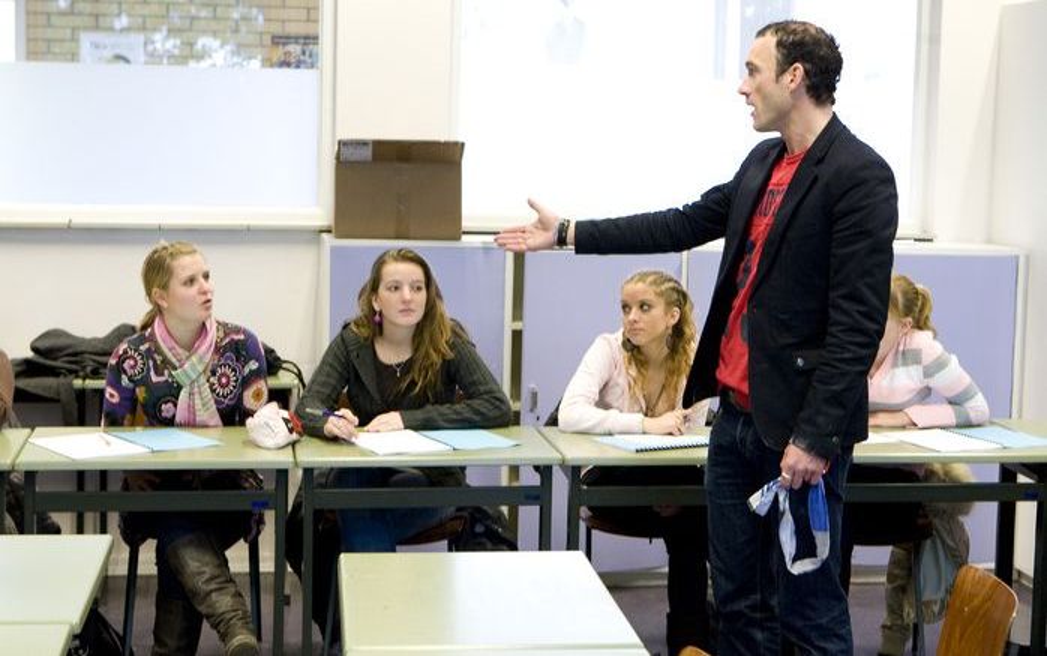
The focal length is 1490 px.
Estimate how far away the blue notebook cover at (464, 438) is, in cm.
410.2
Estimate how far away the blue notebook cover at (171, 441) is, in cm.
401.6
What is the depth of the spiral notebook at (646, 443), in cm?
414.5
